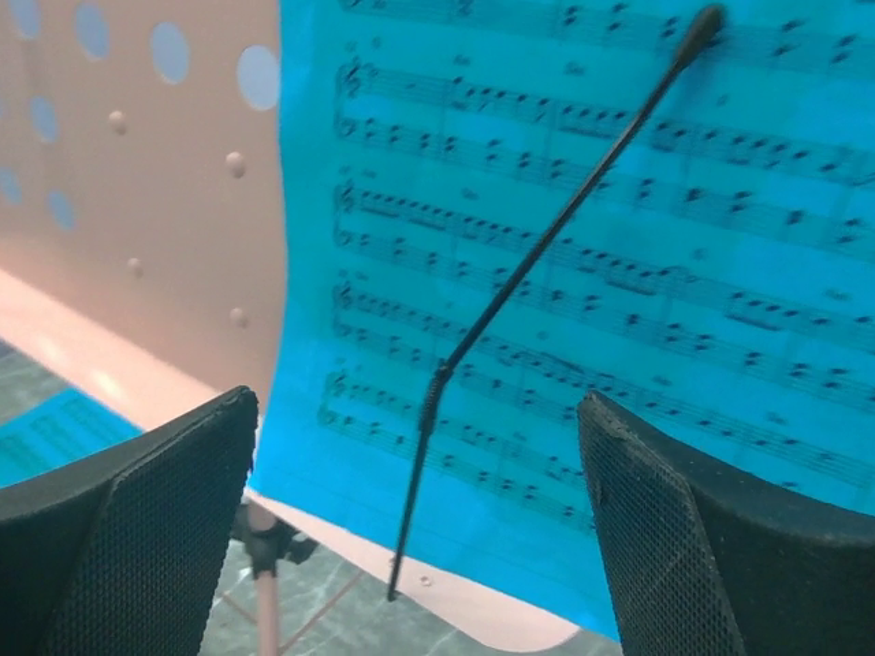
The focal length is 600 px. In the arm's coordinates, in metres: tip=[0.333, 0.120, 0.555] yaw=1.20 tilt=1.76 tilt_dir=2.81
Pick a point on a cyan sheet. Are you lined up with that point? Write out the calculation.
Cyan sheet: pixel (762, 293)
Where the gripper would land, going straight down: (381, 576)
Gap right in the image: about 0.082 m
Gap up in the image: about 0.015 m
Image right, in the arm's axes = (cos(yaw), sin(yaw)) = (cos(1.20), sin(1.20)) = (0.362, 0.932)
Image up, in the arm's axes = (-sin(yaw), cos(yaw)) = (-0.932, 0.362)
Move = gap right * image right + gap up * image up = 0.082 * (0.362, 0.932) + 0.015 * (-0.932, 0.362) = (0.016, 0.082) m
New position = tip + move = (0.333, 0.120) + (0.016, 0.082) = (0.349, 0.202) m
Distance to move = sqrt(0.016^2 + 0.082^2) = 0.084 m
Lined up (within 0.02 m)? 0.084 >= 0.02, so no
